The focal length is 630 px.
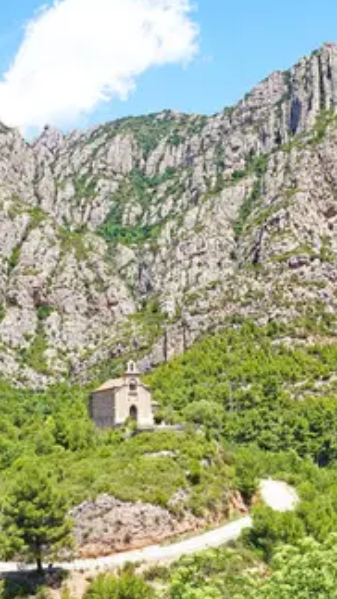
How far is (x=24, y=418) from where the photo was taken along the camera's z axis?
2698 inches

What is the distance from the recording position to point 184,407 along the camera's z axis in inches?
2616

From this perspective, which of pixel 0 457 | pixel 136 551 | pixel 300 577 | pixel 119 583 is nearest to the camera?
pixel 300 577

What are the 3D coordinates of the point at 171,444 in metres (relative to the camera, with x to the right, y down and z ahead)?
(0.20, 10.06, 42.64)

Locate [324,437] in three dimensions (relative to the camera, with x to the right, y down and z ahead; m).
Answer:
(15.29, 13.64, 61.36)

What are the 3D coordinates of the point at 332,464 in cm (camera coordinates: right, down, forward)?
(1520, 1550, 5790)

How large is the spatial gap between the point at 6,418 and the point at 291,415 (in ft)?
97.5

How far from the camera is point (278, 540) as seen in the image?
30.6 meters

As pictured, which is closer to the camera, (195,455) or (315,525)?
(315,525)

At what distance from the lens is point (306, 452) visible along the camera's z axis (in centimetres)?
6041

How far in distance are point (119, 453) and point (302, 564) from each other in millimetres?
33327

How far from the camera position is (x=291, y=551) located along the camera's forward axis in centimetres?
1139

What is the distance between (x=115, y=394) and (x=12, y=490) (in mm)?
28036

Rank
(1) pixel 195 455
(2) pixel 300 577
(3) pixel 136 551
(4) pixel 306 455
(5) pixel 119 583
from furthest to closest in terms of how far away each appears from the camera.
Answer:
(4) pixel 306 455 → (1) pixel 195 455 → (3) pixel 136 551 → (5) pixel 119 583 → (2) pixel 300 577

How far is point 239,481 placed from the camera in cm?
4051

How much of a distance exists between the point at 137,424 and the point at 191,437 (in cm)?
1128

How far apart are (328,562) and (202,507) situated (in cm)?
2796

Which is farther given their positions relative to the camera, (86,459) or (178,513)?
(86,459)

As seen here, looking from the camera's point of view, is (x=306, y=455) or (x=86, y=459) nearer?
(x=86, y=459)

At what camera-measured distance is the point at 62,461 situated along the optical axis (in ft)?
139

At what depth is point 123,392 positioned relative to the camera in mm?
57012

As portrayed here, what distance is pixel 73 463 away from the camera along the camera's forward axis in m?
41.6

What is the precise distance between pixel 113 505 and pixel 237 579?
71.1 ft
